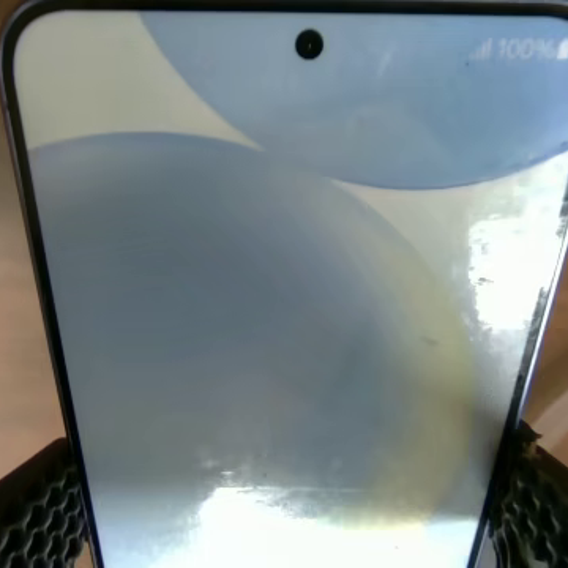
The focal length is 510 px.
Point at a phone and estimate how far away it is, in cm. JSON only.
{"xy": [303, 163], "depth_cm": 6.7}
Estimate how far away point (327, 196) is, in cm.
6.8
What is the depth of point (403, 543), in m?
0.10
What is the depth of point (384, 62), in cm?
6.3
